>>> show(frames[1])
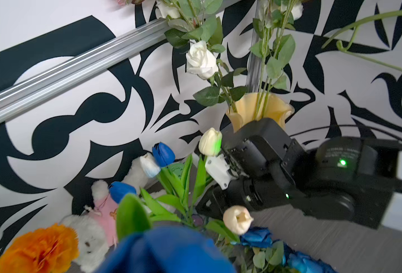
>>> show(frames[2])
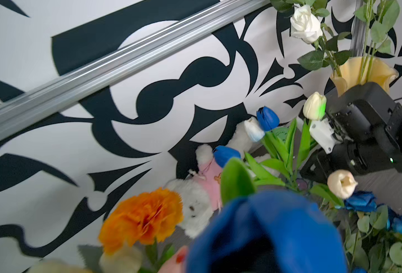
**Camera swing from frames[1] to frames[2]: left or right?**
Left.

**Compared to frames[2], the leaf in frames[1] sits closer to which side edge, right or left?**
Left.

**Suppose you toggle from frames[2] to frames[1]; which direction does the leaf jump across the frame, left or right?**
Left.

